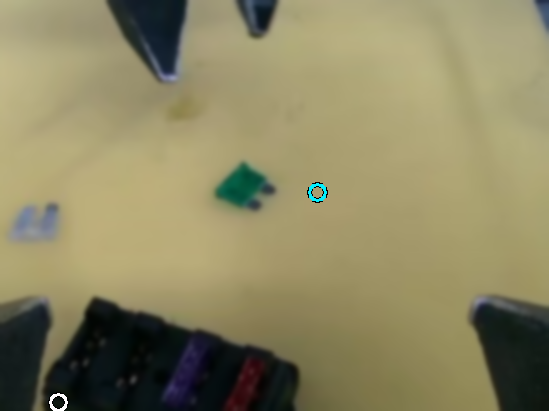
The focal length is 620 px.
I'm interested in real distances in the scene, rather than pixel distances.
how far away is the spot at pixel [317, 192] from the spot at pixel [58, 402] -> Approximately 12.6 cm
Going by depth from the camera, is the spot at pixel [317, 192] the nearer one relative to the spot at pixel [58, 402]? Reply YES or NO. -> NO
